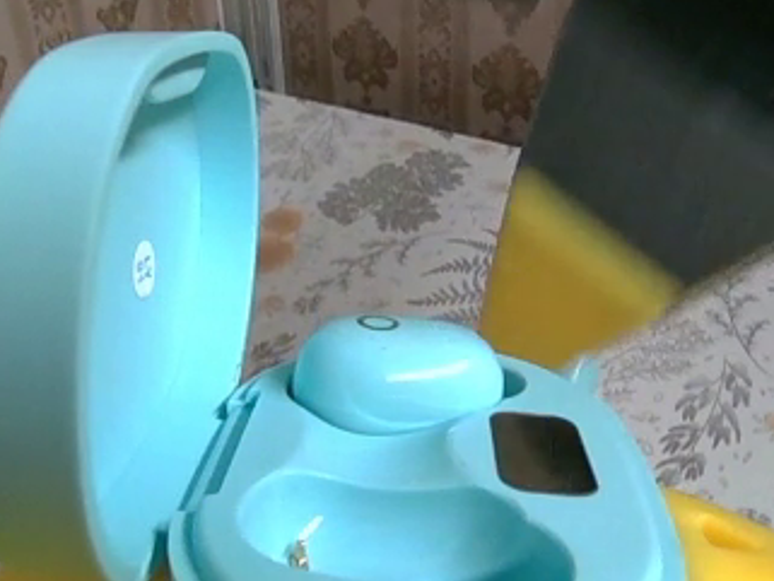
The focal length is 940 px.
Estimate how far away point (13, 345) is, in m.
0.05
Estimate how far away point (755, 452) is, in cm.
48.4
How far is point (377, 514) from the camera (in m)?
0.07
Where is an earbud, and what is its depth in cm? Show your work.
Pixel: (377, 374)
Edge pixels: (292, 374), (502, 374)
Size in pixels = 502 - 292 = 210 px
True size ≈ 2.0 cm
Distance = focal length · true size / size in pixels = 940 · 2.0 / 210 = 9.0 cm
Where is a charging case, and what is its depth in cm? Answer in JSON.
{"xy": [408, 529], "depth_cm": 7.2}
